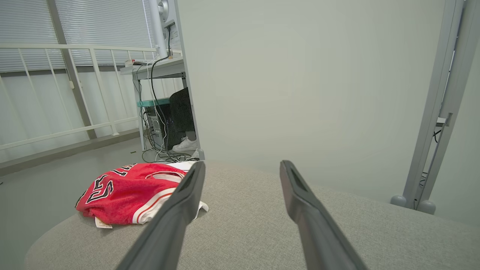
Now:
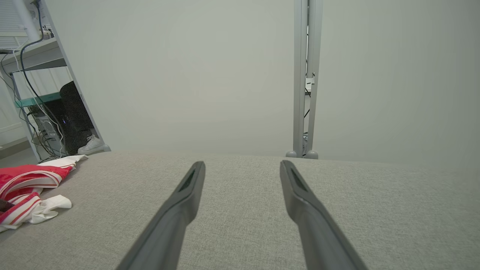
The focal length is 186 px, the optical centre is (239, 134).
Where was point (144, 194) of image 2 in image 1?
[267, 217]
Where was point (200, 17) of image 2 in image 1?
[317, 45]
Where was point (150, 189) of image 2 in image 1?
[271, 212]
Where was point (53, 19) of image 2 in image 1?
[182, 43]
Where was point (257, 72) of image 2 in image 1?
[374, 103]
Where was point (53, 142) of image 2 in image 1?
[156, 137]
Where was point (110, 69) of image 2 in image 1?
[219, 87]
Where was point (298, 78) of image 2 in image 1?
[428, 116]
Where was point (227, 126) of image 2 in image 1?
[324, 154]
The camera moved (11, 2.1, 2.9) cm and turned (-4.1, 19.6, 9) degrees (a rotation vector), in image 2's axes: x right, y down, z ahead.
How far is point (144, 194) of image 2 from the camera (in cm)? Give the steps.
In image 1: (267, 217)
Lens distortion: small
Corrected for the turn = (267, 217) rotated by (4.1, -19.6, -9) degrees = (214, 201)
Parallax in x = 214 - 144 = 70 px
Pixels from centre = 214 - 239 = -25 px
Depth = (focal length · move right - pixels from centre · move ahead) / parallax = (186 · 11 - (-25) · 2.9) / 70 = (2046 - (-72.5)) / 70 = 2118.5 / 70 = 30.3 cm
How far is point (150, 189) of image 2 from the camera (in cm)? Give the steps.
In image 1: (271, 212)
Lens distortion: small
Corrected for the turn = (271, 212) rotated by (4.1, -19.6, -9) degrees = (217, 195)
Parallax in x = 217 - 150 = 67 px
Pixels from centre = 217 - 239 = -22 px
Depth = (focal length · move right - pixels from centre · move ahead) / parallax = (186 · 11 - (-22) · 2.9) / 67 = (2046 - (-63.8)) / 67 = 2109.8 / 67 = 31.5 cm
